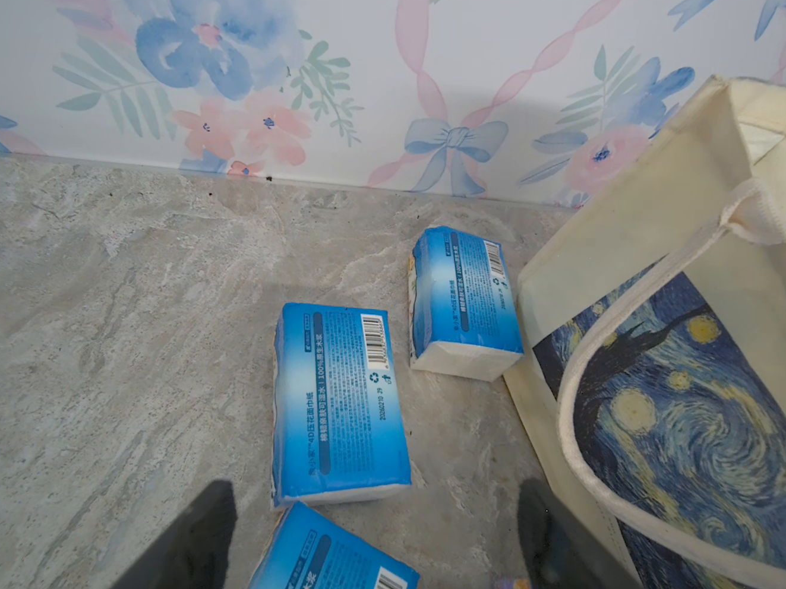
Input: Can you see if the blue pack located at (328, 572) is left of the fingertips? (Y/N)
Output: Y
Input: At what distance from the camera does the blue pack located at (328, 572) appear in mm?
Output: 230 mm
